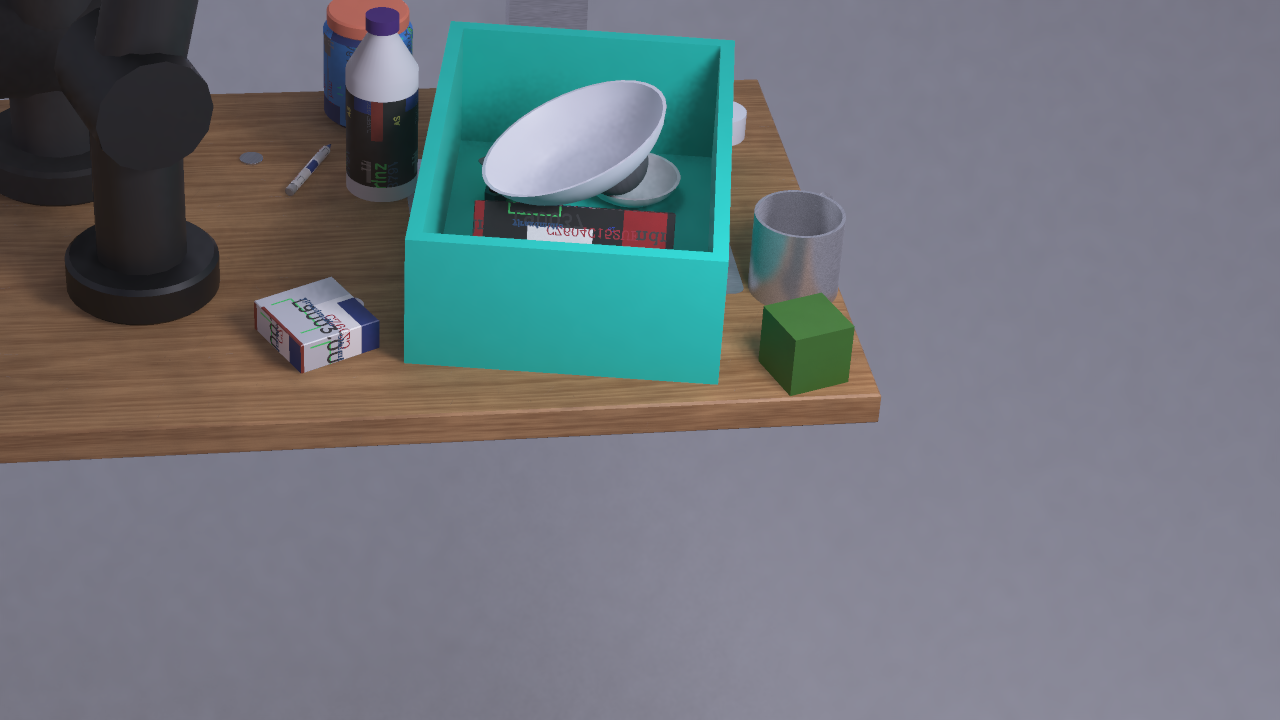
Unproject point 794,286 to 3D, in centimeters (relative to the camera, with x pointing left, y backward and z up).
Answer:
(-13.2, -240.2, 6.3)

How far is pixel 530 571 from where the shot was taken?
3528mm

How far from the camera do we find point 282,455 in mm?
3700

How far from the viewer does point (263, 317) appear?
2328mm

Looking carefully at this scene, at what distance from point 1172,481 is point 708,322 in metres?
1.627

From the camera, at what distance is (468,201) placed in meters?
2.532

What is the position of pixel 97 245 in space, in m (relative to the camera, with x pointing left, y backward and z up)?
(0.454, -2.354, 0.096)

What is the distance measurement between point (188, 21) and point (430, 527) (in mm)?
1435

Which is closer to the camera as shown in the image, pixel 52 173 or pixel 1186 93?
pixel 52 173

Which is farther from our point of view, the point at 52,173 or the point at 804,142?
the point at 804,142

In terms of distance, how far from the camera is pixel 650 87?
240.3 centimetres

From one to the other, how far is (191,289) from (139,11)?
0.826 feet

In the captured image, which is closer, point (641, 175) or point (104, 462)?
point (641, 175)

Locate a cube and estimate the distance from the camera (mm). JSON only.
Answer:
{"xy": [806, 344], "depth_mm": 2288}

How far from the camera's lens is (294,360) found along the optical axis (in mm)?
2302

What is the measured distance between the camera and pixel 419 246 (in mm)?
2256

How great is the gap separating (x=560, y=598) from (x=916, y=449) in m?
0.587

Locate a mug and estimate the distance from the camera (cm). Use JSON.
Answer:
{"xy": [796, 246], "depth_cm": 237.9}

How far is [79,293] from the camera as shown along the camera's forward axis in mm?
2345
